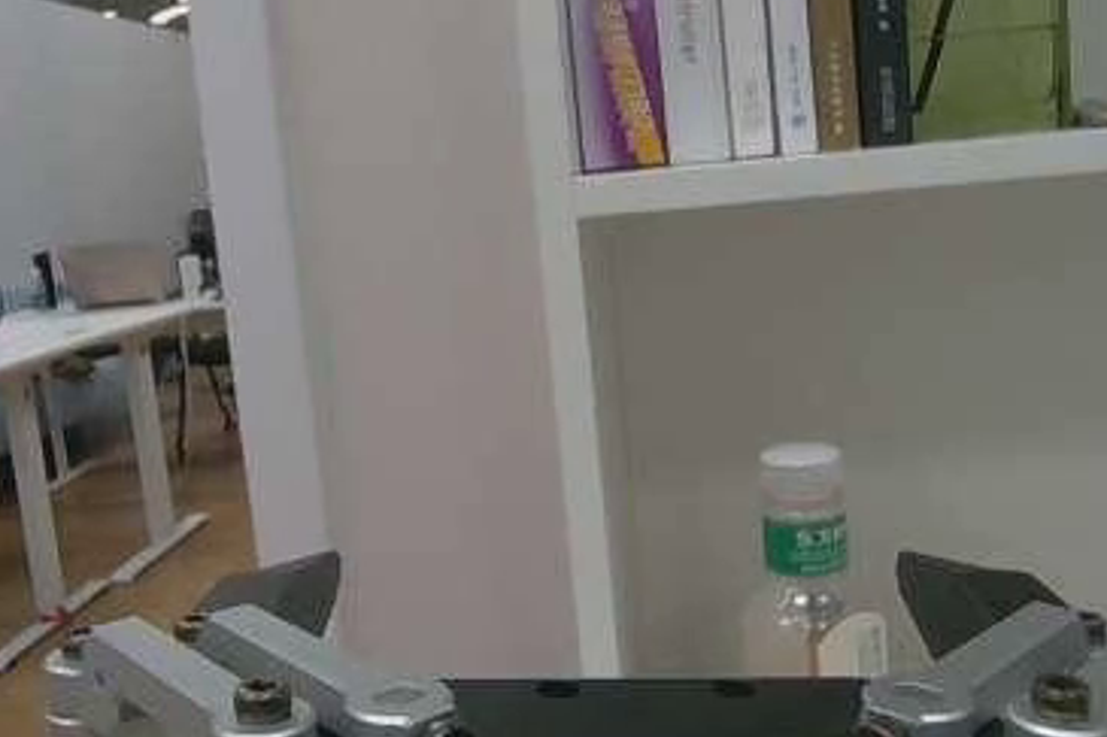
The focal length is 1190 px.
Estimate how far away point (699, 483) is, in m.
0.80
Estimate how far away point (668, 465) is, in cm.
79.6
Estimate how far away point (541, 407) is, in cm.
80.3
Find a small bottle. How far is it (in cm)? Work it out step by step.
Pixel: (802, 474)
Endpoints: (767, 557), (848, 563)
Size in pixels = √((848 − 767)² + (563 − 557)²) = 81 px
True size ≈ 3.9 cm
Depth = focal length × true size ÷ size in pixels = 1190 × 3.9 ÷ 81 = 57.3 cm
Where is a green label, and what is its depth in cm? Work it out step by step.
Pixel: (802, 544)
Endpoints: (766, 547), (848, 543)
Size in pixels = √((848 − 766)² + (547 − 543)²) = 82 px
True size ≈ 3.9 cm
Depth = focal length × true size ÷ size in pixels = 1190 × 3.9 ÷ 82 = 56.6 cm
